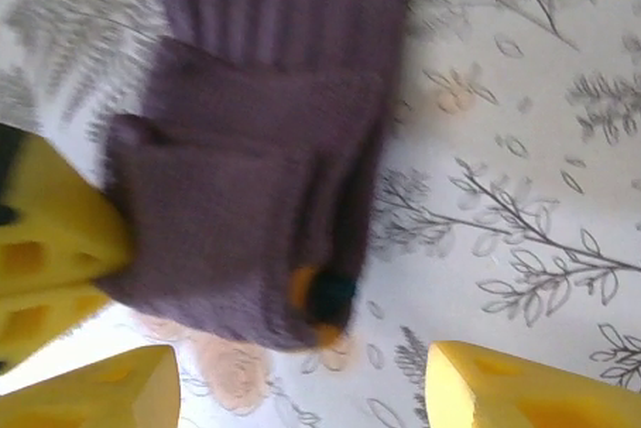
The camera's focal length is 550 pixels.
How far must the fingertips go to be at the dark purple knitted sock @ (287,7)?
approx. 10.2 centimetres
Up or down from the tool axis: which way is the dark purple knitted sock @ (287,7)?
up
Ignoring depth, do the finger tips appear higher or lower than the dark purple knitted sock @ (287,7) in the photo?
lower
